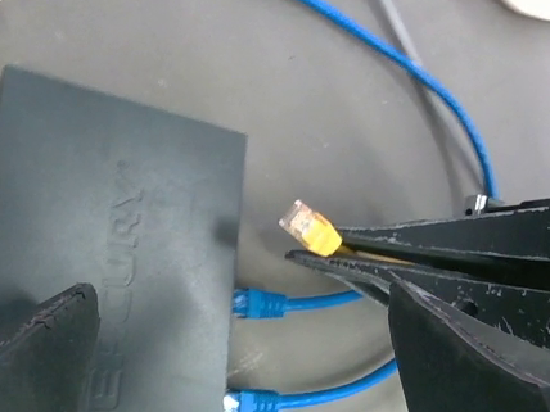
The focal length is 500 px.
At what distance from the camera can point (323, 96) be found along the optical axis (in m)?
0.286

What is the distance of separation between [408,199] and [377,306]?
0.070m

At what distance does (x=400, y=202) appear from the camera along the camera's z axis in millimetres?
309

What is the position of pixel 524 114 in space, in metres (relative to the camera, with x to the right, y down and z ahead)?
(0.190, -0.069, 0.399)

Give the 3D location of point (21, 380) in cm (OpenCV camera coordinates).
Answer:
(-5.1, 3.5, 9.5)

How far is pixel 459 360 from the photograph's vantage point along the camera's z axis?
101mm

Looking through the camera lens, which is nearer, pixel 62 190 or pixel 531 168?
pixel 62 190

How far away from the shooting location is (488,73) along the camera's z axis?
0.378 metres

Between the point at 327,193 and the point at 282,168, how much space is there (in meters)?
0.031

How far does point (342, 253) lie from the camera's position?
0.222 metres

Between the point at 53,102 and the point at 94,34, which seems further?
the point at 94,34

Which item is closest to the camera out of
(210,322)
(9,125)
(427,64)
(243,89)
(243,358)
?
(9,125)

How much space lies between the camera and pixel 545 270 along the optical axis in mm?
189

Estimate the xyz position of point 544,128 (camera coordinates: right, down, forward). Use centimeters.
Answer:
(21.1, -6.0, 41.2)

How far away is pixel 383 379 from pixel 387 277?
0.080 m

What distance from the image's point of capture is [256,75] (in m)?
0.262

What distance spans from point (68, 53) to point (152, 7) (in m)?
0.048

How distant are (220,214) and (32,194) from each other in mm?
74

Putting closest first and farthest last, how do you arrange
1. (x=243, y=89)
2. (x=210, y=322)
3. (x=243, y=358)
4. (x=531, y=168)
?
1. (x=210, y=322)
2. (x=243, y=358)
3. (x=243, y=89)
4. (x=531, y=168)

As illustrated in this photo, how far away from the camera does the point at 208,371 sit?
0.642ft

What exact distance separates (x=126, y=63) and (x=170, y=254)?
9.1cm

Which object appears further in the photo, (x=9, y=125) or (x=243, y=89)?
(x=243, y=89)

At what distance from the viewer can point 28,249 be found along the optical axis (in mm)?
164
